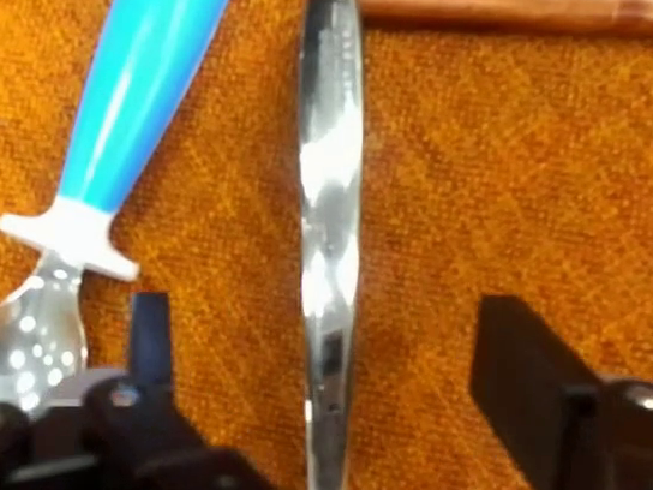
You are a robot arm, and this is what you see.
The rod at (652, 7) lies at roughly 194 millimeters from the camera.
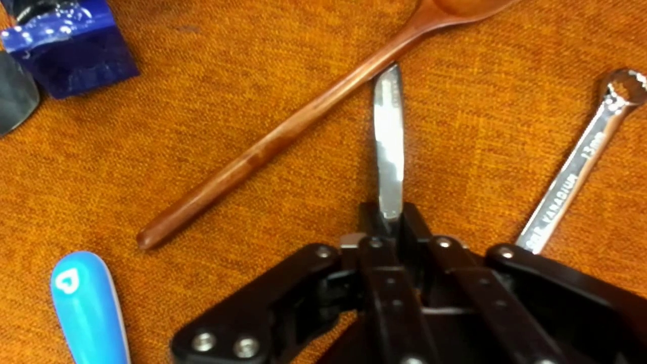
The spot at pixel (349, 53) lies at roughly 175 millimeters from the camera.
